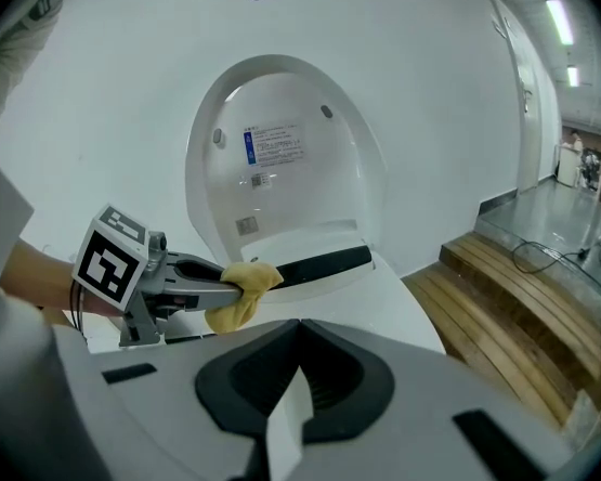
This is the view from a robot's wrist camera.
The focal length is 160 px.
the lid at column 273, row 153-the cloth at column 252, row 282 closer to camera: The cloth
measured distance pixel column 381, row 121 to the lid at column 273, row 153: 37.9 cm
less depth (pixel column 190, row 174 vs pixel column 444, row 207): Pixel column 190, row 174
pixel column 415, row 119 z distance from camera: 43.2 cm
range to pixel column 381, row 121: 42.5 cm
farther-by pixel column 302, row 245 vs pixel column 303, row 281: 5.8 cm
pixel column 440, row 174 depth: 54.9 cm
